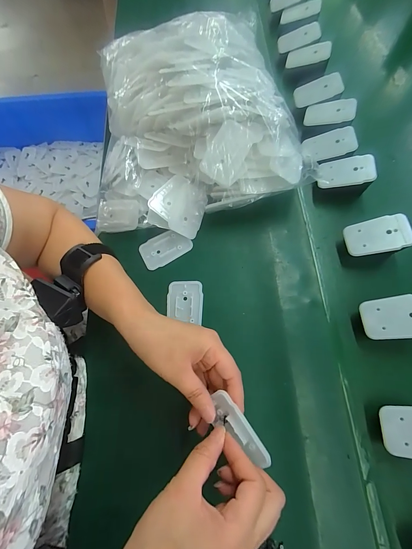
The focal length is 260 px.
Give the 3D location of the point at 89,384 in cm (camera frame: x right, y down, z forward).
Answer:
(-13.8, 13.0, 31.2)

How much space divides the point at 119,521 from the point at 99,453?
0.062 m

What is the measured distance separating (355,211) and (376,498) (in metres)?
0.327

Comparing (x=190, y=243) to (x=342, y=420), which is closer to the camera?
(x=342, y=420)

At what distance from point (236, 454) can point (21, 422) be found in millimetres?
159

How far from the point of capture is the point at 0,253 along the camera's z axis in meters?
0.197

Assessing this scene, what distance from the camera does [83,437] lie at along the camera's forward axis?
0.946ft

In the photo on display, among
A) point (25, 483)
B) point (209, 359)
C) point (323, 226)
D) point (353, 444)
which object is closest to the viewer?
point (25, 483)

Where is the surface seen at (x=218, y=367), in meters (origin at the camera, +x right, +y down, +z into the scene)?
(0.012, 0.084, 0.238)

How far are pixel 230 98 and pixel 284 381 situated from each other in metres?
0.329

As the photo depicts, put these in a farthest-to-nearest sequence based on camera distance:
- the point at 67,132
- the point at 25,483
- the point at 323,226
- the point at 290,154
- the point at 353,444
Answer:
1. the point at 67,132
2. the point at 323,226
3. the point at 290,154
4. the point at 353,444
5. the point at 25,483

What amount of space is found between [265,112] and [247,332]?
0.259 meters

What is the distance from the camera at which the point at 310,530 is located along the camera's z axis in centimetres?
24.6

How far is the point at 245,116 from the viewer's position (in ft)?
1.022

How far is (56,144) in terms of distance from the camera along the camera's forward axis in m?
0.733

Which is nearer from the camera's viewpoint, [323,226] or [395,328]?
[395,328]

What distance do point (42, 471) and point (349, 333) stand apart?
32.1 centimetres

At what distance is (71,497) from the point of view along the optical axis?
0.267 m

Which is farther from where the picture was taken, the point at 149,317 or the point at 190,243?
the point at 190,243

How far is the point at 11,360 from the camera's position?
0.607ft

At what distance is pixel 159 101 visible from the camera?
13.28 inches

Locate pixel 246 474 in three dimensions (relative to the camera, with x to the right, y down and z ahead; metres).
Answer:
(0.031, 0.152, 0.201)

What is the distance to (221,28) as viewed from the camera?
0.339 m
